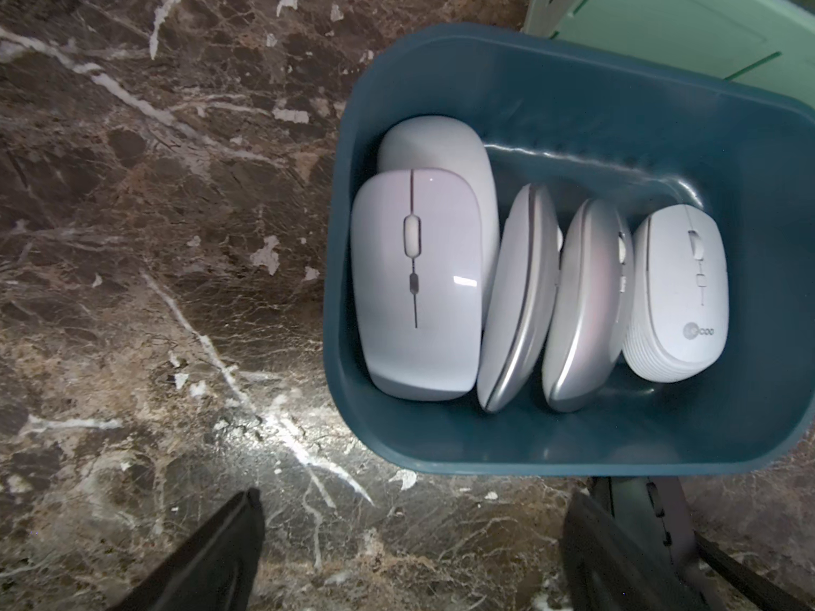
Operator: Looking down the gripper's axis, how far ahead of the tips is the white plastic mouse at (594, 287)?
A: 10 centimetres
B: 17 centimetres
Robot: A
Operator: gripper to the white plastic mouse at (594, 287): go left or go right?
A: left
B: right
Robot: B
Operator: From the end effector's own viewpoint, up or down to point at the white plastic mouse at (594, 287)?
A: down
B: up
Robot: B
